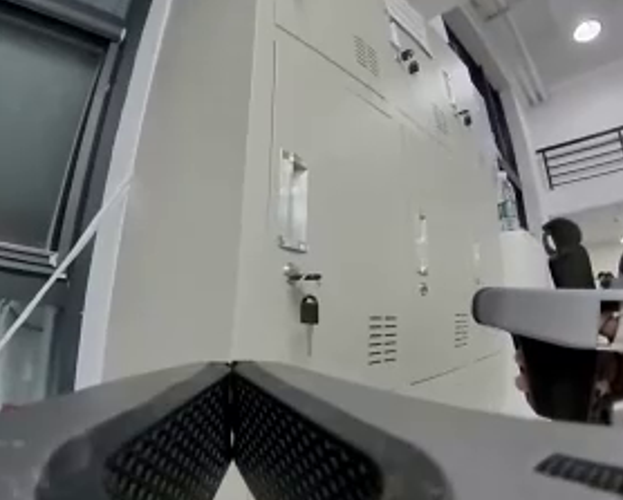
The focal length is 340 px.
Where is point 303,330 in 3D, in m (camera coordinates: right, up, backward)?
(-0.007, -0.083, -0.354)

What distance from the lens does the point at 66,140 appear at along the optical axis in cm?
81.9

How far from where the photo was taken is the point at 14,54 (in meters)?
0.68

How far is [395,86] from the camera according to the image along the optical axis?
598mm

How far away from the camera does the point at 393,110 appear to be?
0.57 m

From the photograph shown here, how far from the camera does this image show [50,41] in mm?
756

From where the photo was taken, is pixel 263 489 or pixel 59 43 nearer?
pixel 263 489

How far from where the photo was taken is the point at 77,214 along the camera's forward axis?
0.75 m

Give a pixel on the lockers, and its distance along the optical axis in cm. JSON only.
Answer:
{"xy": [341, 200], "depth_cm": 42.3}

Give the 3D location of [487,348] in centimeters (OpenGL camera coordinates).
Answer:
(41.7, -23.8, -79.8)

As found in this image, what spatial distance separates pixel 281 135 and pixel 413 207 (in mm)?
295

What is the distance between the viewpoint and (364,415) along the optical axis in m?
0.08

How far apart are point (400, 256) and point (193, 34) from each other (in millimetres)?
519

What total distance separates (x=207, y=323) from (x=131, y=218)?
0.35m

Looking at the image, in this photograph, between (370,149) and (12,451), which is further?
(370,149)

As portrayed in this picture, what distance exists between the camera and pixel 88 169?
776 millimetres

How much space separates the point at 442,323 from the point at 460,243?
19.6 cm

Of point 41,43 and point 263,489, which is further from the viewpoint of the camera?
point 41,43
